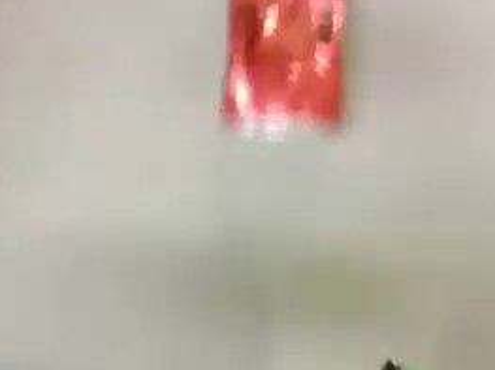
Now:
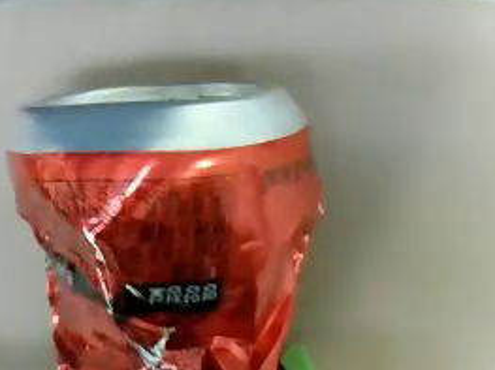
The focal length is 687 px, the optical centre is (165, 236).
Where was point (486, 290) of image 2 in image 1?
out of view
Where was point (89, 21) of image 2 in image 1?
out of view
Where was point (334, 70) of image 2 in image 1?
out of view
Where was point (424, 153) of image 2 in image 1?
out of view
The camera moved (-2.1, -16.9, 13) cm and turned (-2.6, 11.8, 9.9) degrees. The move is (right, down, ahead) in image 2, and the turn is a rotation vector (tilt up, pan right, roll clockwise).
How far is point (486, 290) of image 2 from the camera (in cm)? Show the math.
In image 1: out of view, so can't triangulate
Estimated depth ≈ 14.9 cm
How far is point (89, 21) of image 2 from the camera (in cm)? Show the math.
In image 1: out of view, so can't triangulate
Estimated depth ≈ 14.3 cm
